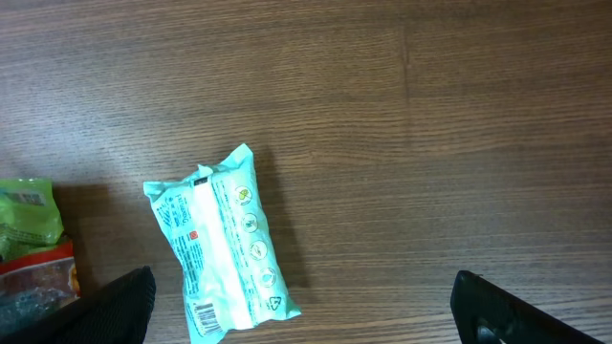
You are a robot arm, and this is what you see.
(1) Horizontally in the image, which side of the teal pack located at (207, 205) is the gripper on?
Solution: right
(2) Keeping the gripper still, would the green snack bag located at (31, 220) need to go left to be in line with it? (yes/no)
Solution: no
